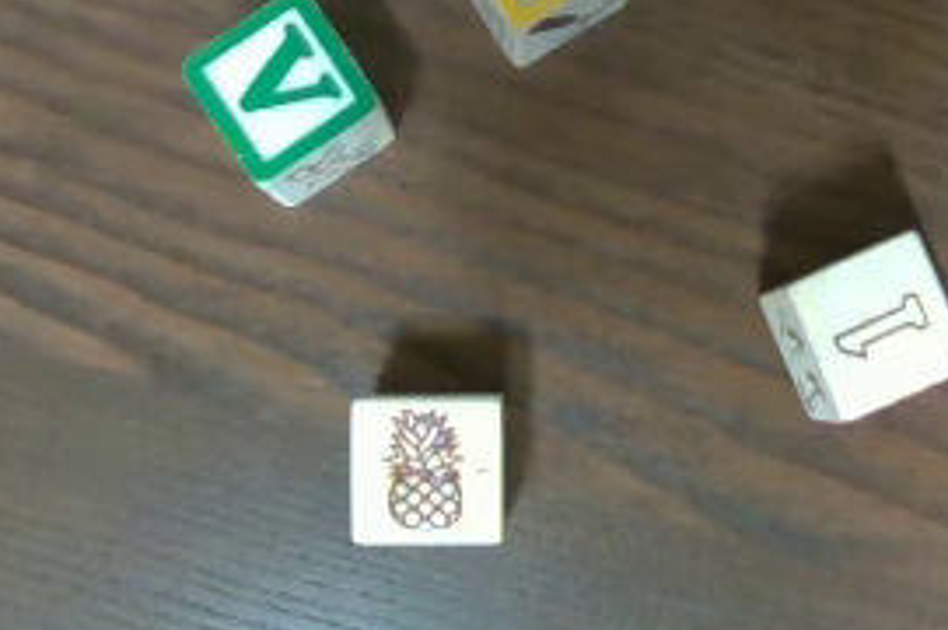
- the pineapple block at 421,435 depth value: 22.8 centimetres
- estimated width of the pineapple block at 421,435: 3.0 centimetres
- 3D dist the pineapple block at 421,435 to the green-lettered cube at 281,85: 7.6 centimetres
